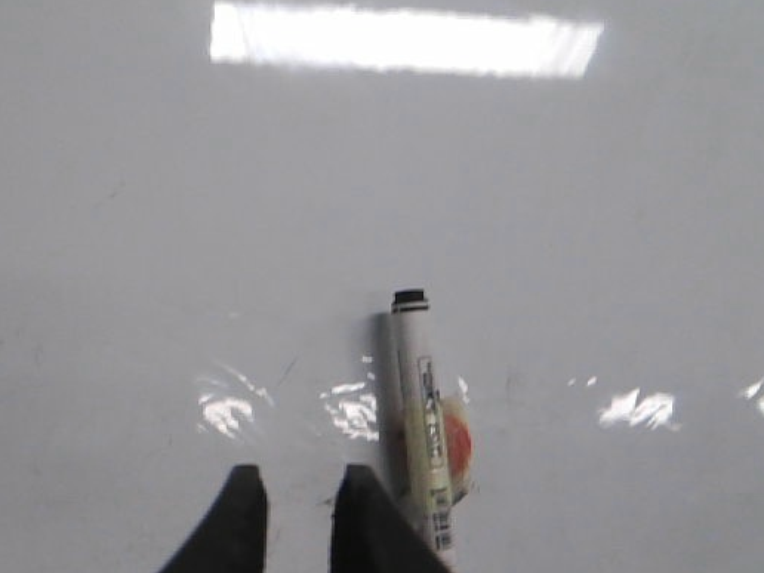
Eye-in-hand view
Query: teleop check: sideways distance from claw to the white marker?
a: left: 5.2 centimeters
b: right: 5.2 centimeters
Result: b
